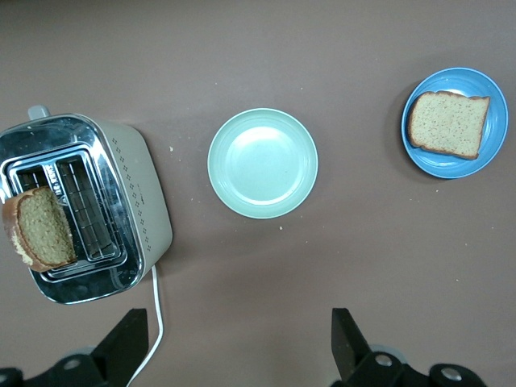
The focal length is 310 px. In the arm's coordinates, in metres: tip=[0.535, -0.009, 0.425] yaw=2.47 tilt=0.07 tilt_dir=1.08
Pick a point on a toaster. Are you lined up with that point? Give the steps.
Toaster: pixel (93, 163)
Going straight down, the gripper lands at: (252, 193)
Offset right in the picture ~ -0.198 m
Offset up in the picture ~ 0.071 m
Picture right, in the arm's axes = (cos(yaw), sin(yaw)) = (cos(2.47), sin(2.47)) = (-0.783, 0.622)
Picture up, in the arm's axes = (-sin(yaw), cos(yaw)) = (-0.622, -0.783)
Move = offset right * picture right + offset up * picture up = -0.198 * (-0.783, 0.622) + 0.071 * (-0.622, -0.783) = (0.111, -0.179) m
New position = tip + move = (0.535, -0.009) + (0.111, -0.179) = (0.646, -0.188) m
Length of the move = sqrt(0.111**2 + (-0.179)**2) = 0.211 m
Lined up (within 0.02 m)? 0.211 >= 0.02, so no
